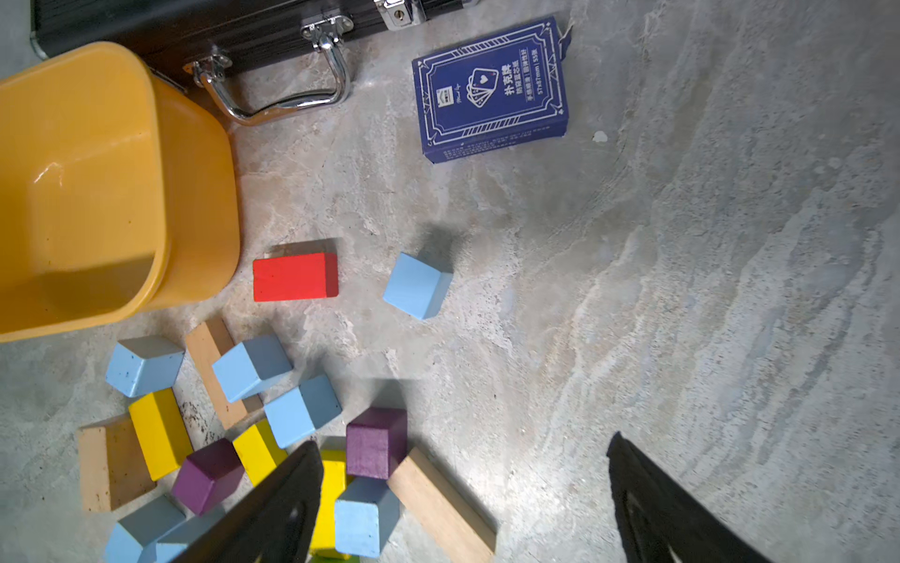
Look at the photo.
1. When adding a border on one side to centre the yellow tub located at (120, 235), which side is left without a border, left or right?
right
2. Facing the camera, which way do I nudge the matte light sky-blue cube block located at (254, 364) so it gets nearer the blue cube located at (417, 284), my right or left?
left
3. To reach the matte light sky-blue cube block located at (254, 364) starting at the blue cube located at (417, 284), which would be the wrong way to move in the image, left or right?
right
